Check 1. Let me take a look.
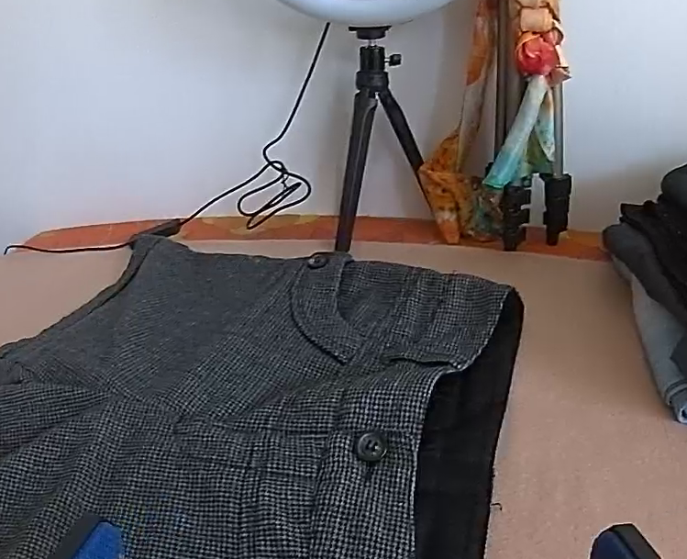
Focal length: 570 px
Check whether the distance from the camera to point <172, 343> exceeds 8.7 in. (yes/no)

yes

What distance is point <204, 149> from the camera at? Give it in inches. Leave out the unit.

26.1

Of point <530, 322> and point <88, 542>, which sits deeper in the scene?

point <530, 322>

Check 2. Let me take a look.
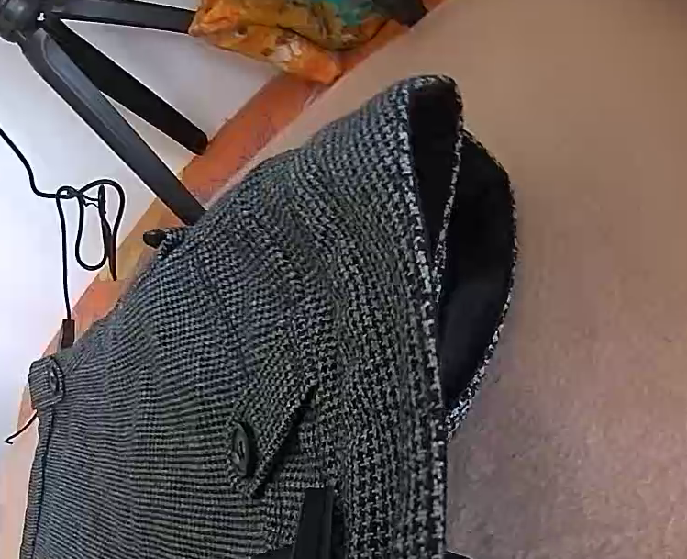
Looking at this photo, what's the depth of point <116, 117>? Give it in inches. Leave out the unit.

10.9

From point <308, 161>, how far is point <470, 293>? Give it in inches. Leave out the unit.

2.3

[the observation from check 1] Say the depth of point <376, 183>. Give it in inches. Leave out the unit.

24.5

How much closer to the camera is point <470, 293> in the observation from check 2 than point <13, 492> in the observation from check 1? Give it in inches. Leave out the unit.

4.5

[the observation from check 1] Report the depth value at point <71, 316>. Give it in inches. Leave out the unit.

18.7

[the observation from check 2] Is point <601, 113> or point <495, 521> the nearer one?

point <495, 521>

